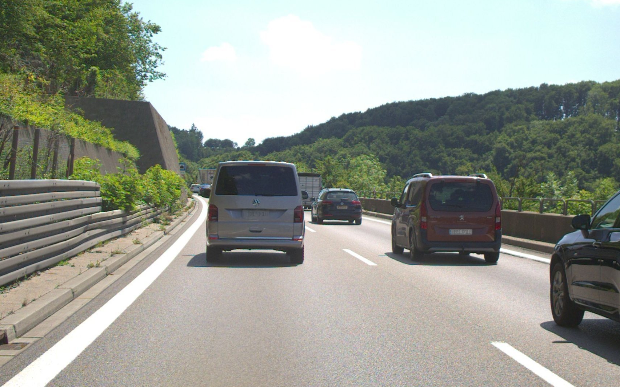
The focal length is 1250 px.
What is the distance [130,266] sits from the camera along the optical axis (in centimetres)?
2206

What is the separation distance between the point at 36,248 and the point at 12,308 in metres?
3.17

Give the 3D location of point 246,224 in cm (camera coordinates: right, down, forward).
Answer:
(-116, 56, 2249)

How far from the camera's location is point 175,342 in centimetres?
1182

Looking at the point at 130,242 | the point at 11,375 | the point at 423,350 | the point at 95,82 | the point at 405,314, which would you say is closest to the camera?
the point at 11,375

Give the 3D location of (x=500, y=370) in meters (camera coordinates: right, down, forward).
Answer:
(1.58, 1.46, 10.34)

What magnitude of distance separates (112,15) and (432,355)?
6913cm

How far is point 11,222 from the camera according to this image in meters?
15.1

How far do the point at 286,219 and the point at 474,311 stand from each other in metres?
7.73

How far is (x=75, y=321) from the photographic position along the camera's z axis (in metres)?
13.5

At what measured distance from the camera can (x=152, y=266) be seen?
72.6 ft

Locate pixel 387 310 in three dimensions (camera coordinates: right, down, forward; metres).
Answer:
(0.93, 1.41, 15.13)

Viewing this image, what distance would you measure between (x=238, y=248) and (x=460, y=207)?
4.71 m

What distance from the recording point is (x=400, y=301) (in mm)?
16232

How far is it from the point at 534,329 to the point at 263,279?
7.00m

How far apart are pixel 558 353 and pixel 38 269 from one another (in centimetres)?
803

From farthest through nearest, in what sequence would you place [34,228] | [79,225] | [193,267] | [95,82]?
[95,82]
[193,267]
[79,225]
[34,228]

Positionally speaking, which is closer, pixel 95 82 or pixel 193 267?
pixel 193 267

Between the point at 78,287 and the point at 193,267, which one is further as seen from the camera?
the point at 193,267

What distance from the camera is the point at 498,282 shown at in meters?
20.0

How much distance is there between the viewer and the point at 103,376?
32.1 feet

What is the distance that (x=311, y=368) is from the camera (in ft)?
33.7

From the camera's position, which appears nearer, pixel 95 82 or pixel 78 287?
pixel 78 287
